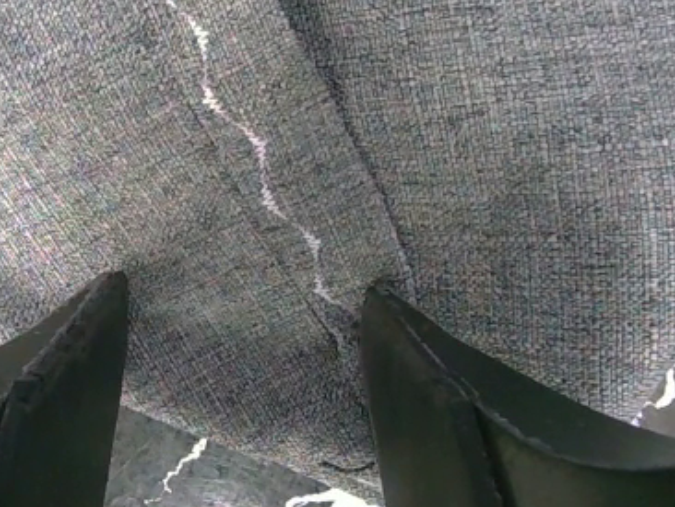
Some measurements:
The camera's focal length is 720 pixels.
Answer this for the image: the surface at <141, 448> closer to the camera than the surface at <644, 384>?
no
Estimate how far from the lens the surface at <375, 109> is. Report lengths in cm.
Looks like 13.7 cm.
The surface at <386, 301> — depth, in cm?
Around 13.6 cm.
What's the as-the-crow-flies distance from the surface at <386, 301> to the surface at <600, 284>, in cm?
Around 4.0 cm.
